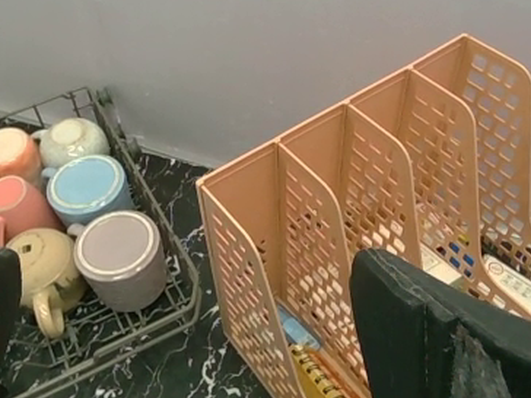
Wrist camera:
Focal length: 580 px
Is the width of the sky-blue cup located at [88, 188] shorter than 10 inches?
1. Yes 2. No
Answer: 1
Which horizontal direction must the sky-blue cup itself travel to be centred in the picture?
1. left 2. right
Answer: 2
